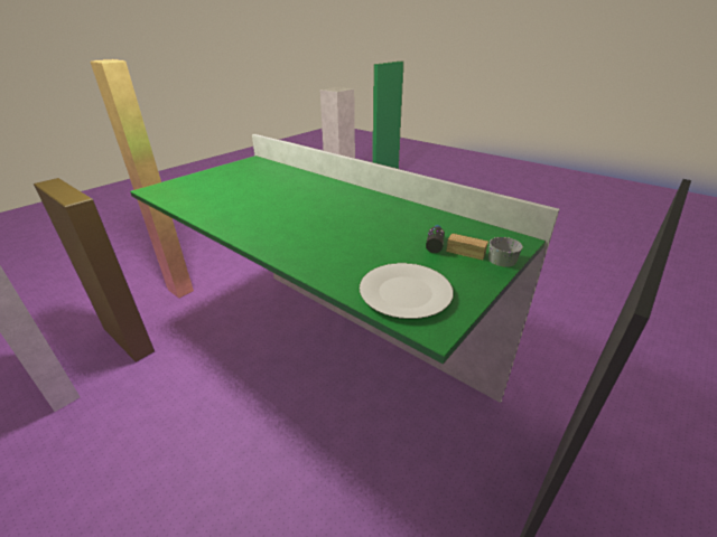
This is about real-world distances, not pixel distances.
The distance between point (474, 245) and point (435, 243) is 12.7 centimeters.
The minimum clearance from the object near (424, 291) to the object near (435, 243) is 11.6 centimeters.
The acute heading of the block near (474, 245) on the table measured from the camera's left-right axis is 28°.
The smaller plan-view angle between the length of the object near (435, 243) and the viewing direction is 15°.
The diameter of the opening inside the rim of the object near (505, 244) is 9.8 centimeters.
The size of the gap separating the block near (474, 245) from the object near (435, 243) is 1.4 centimeters.
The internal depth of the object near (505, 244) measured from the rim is 5.0 centimeters.
